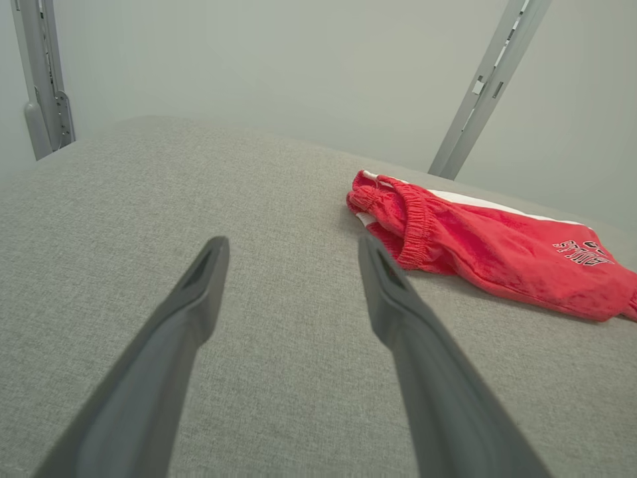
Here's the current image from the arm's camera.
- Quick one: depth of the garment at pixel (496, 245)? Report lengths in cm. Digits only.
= 28.6
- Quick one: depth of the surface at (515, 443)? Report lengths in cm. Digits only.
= 5.6
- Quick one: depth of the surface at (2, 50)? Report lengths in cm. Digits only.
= 52.9
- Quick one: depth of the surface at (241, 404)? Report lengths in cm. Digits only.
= 18.6
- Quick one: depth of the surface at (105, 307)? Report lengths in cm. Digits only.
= 20.0
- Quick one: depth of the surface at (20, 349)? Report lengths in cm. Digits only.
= 16.8
